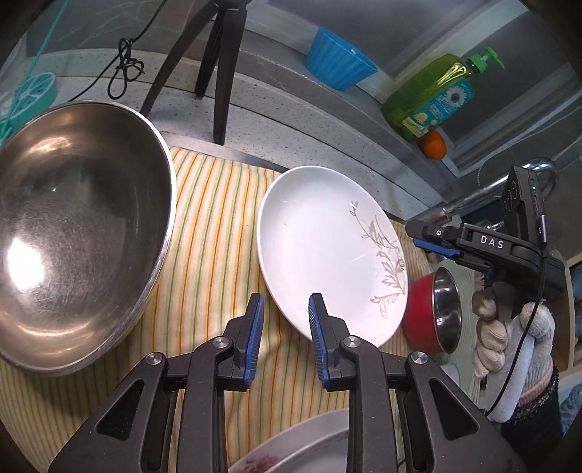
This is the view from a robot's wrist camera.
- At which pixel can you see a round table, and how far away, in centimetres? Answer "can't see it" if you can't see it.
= can't see it
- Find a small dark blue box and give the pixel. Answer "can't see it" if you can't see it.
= can't see it
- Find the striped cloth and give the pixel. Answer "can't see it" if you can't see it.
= (211,233)
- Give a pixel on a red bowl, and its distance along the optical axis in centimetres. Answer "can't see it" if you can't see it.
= (433,308), 19.3 cm
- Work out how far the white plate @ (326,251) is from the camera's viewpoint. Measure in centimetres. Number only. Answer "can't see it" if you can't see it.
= 21.8
